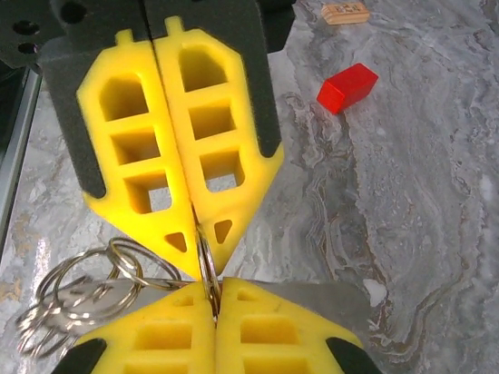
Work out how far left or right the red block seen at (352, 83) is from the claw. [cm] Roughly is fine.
right: 15 cm
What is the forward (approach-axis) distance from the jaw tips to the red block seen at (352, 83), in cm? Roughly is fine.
31 cm
